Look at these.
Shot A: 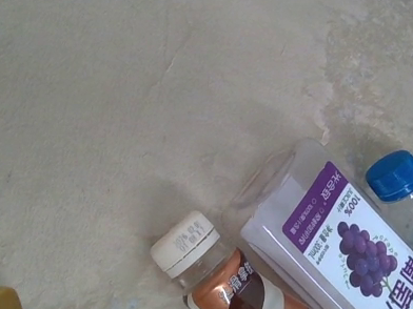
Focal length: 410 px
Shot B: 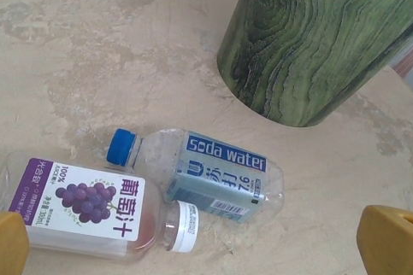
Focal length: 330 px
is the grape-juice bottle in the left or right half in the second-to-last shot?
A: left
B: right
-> B
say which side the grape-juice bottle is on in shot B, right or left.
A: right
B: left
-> B
